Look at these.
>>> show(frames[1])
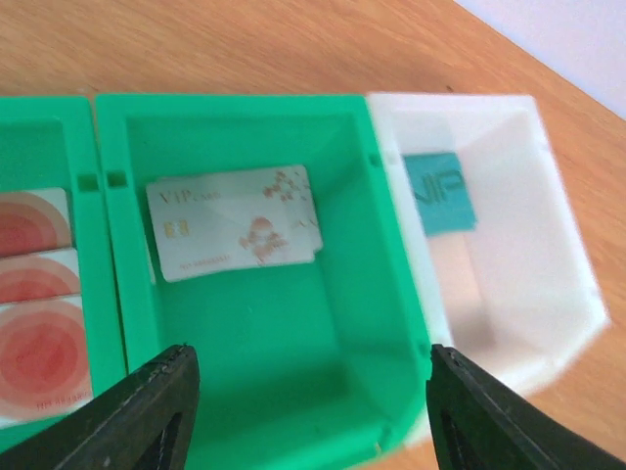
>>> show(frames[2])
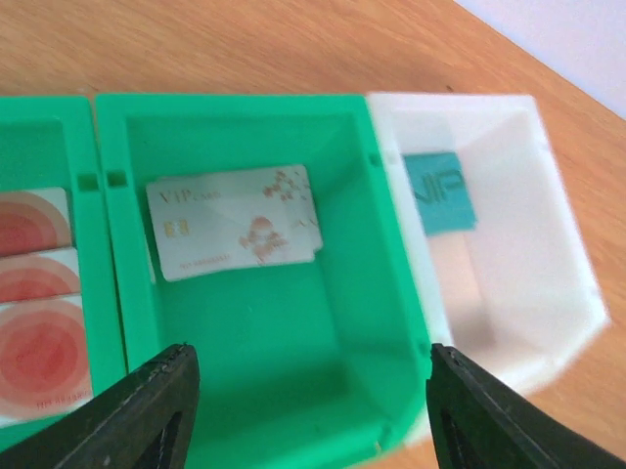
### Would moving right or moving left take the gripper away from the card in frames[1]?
right

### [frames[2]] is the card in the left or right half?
left

